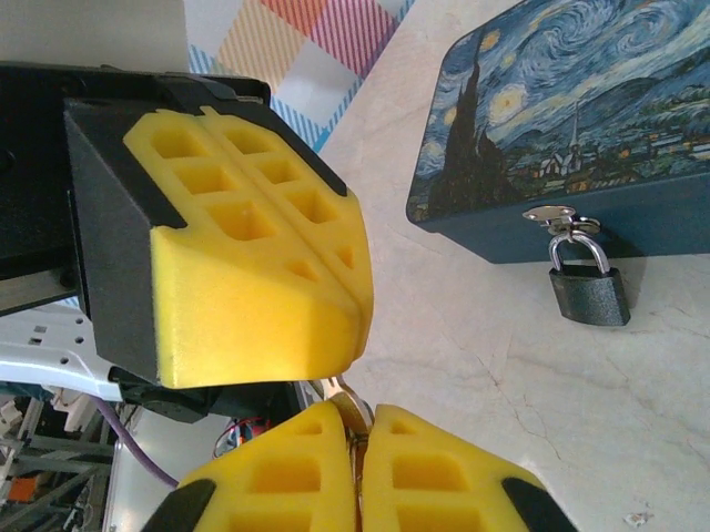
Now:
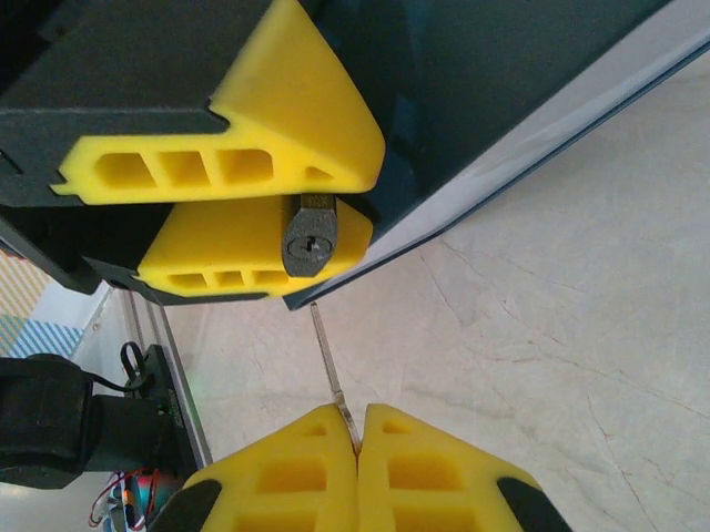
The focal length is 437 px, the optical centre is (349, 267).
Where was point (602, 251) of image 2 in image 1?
out of view
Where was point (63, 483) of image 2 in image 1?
[193, 420]
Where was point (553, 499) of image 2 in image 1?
[671, 472]
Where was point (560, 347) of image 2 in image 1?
[688, 319]
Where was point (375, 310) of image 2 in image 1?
[483, 282]
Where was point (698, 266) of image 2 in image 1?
out of view
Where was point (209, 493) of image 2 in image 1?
on the gripper
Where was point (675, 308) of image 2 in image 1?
out of view
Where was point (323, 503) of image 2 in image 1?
on the gripper
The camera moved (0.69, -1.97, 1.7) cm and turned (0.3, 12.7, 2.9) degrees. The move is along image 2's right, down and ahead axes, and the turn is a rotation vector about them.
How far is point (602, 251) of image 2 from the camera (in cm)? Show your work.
Match in image 1: out of view, so can't triangulate
Depth by eye ≈ 20.2 cm
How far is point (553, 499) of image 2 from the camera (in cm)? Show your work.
Match in image 1: (671, 472)
Lens distortion: small
Without the rotation = (671, 472) rotated by (-0.3, -12.7, -2.9) degrees = (550, 437)
Shift in y = 437 - 499 = -62 px
Pixels from centre = 437 - 267 = 170 px
Depth = (focal length × move down - pixels from centre × move ahead) / shift = (437 × (-1.97) - 170 × 1.7) / (-62) = (-860.89 - 289) / (-62) = -1149.89 / (-62) = 18.5 cm
